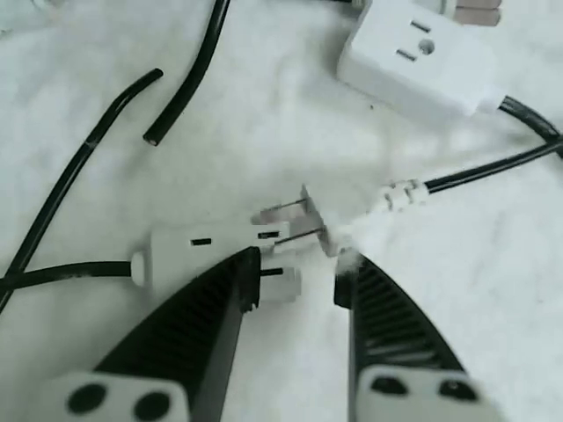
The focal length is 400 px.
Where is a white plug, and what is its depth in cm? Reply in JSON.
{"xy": [407, 56], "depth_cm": 12.9}
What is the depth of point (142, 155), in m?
0.149
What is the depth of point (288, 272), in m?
0.139
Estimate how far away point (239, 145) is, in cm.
14.8
